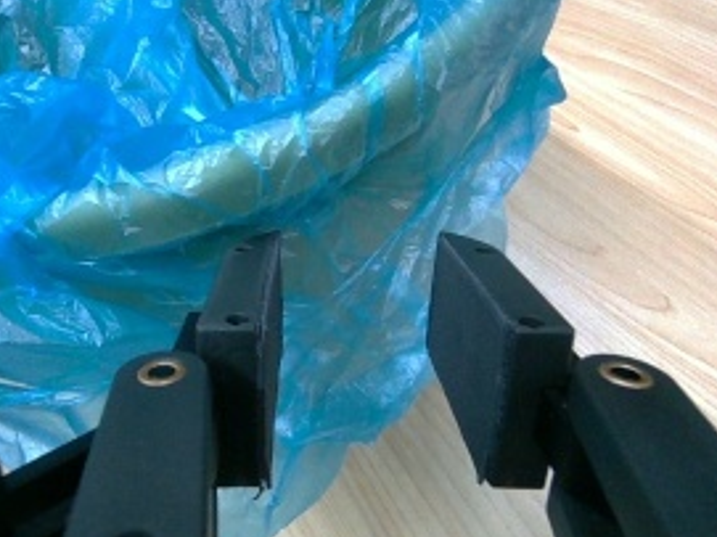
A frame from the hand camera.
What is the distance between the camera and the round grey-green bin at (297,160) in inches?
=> 3.6
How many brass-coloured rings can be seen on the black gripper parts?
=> Two brass-coloured rings.
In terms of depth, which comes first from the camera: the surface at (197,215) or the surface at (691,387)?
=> surface at (197,215)
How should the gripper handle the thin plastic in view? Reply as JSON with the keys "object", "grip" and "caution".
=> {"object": "thin blue plastic bag", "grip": "pinch a loose fold gently between the two jaws", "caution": "move slowly, since the thin plastic could tear or snag on the jaw edges"}
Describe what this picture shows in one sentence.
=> A robot gripper with two black jaws is open in front of a round, pale greenish rim covered by a thin, see-through blue plastic bag, with a light wood-grain surface underneath.
